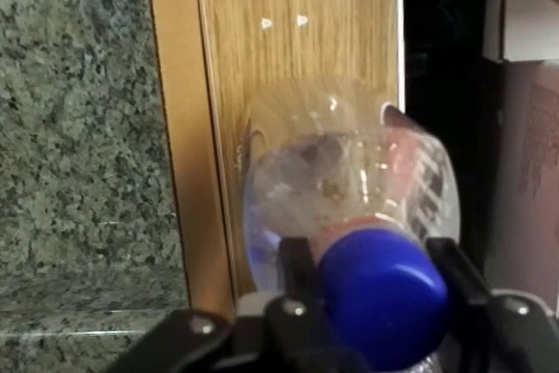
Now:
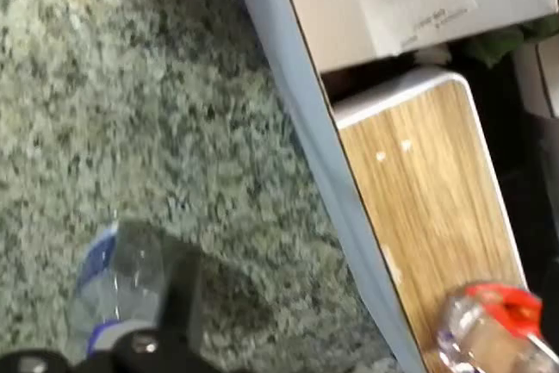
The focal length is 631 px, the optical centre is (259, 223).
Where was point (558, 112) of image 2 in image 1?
[509, 53]
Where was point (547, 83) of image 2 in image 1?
[506, 8]
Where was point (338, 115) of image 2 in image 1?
out of view
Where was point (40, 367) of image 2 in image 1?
on the gripper
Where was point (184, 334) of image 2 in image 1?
on the gripper
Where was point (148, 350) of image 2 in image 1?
on the gripper
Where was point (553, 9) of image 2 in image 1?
out of view
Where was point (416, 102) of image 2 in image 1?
out of view
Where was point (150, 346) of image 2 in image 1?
on the gripper
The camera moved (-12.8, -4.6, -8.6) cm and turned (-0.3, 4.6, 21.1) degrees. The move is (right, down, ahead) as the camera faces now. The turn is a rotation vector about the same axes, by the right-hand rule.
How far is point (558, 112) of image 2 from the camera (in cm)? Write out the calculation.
Same point in image 1: (509, 53)
Lens distortion: small
With the camera's turn undone = (509, 53) rotated by (0.3, -4.6, -21.1) degrees = (378, -14)
Parallax in x = 378 - 558 = -180 px
Pixels from centre = 378 - 259 = 119 px
Depth = (focal length * move right - pixels from centre * move ahead) / parallax = (631 * (-12.8) - 119 * (-8.6)) / (-180) = (-8076.8 - (-1023.4)) / (-180) = -7053.4 / (-180) = 39.2 cm
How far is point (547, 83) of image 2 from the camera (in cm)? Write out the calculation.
Same point in image 1: (506, 8)
Lens distortion: small
With the camera's turn undone = (506, 8) rotated by (0.3, -4.6, -21.1) degrees = (359, -55)
Parallax in x = 359 - 547 = -188 px
Pixels from centre = 359 - 259 = 100 px
Depth = (focal length * move right - pixels from centre * move ahead) / parallax = (631 * (-12.8) - 100 * (-8.6)) / (-188) = (-8076.8 - (-860)) / (-188) = -7216.8 / (-188) = 38.4 cm
